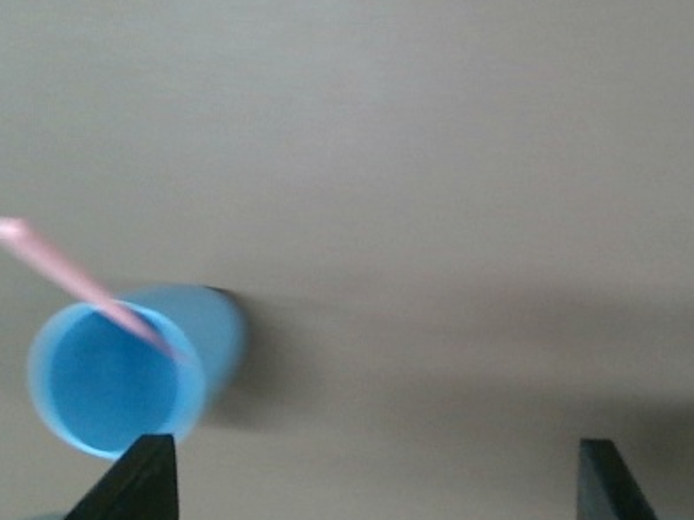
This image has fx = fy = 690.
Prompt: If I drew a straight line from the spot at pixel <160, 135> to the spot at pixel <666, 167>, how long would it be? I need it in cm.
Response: 30.5 cm

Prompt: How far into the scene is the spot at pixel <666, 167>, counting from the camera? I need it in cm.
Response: 38.0 cm

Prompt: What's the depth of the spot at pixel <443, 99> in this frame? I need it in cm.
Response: 39.7 cm

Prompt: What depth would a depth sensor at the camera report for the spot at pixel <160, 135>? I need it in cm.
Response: 43.1 cm

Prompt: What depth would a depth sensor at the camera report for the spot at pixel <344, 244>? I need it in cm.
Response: 42.2 cm

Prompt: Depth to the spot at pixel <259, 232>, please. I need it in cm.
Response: 43.0 cm

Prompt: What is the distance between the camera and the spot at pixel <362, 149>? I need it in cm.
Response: 41.0 cm

